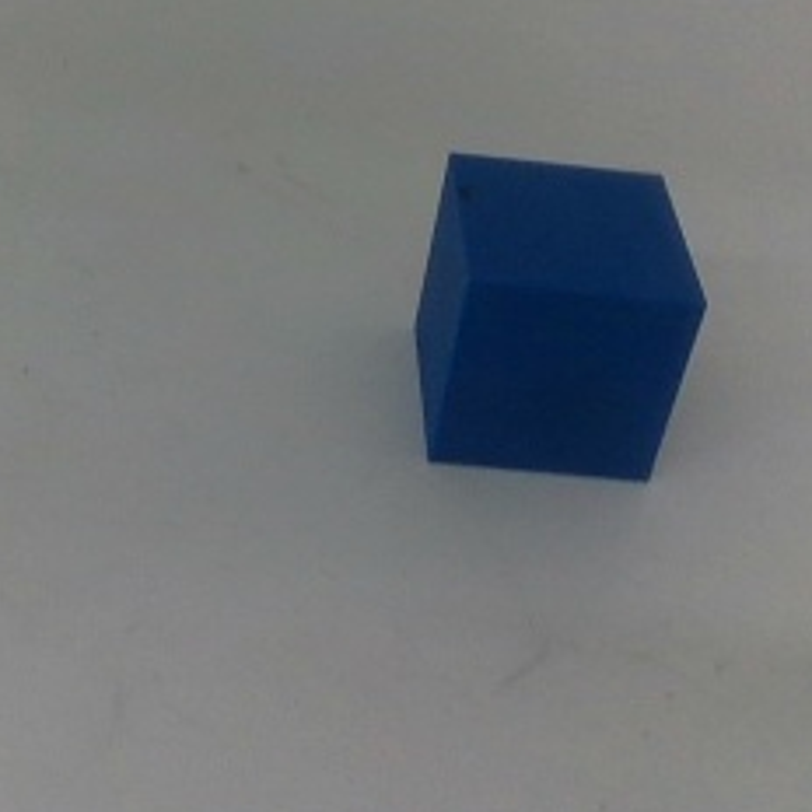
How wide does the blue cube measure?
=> Around 2.4 inches, I'd say.
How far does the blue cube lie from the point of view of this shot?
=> Approximately 13.0 inches.
